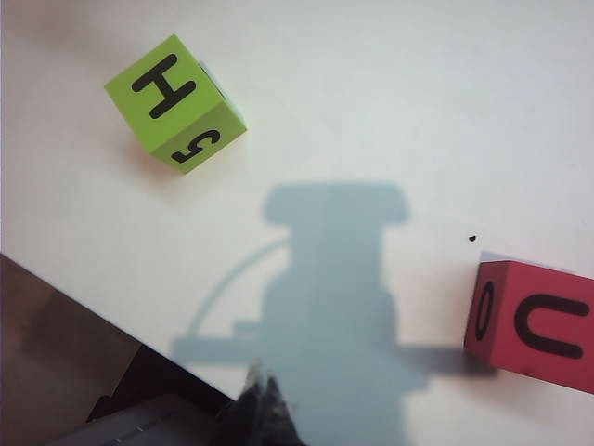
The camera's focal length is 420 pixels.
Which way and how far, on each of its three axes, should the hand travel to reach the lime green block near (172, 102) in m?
Move 0.066 metres left, 0.016 metres up and 0.170 metres forward.
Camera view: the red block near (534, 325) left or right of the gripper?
Right.
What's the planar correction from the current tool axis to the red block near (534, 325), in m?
Aligning the claw with the red block near (534, 325) in the tool frame takes 0.114 metres right and 0.061 metres down.
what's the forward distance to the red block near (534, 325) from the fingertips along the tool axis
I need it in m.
0.082 metres ahead.
